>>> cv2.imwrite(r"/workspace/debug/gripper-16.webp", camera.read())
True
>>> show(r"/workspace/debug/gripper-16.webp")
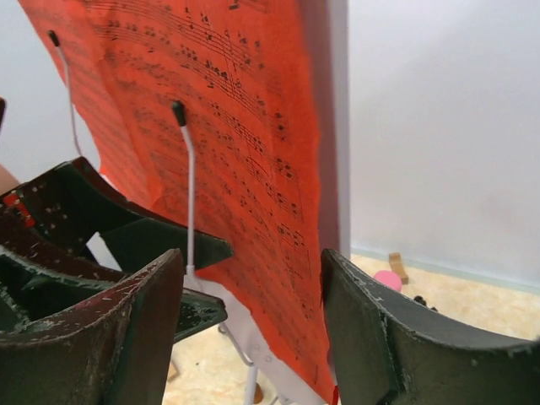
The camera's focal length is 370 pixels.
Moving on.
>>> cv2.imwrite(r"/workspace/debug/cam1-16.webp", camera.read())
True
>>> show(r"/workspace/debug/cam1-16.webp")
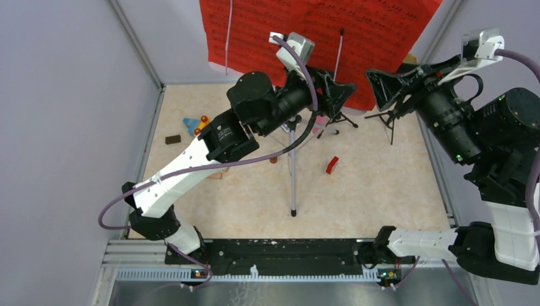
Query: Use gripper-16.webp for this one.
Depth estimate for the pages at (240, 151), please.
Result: 153 millimeters
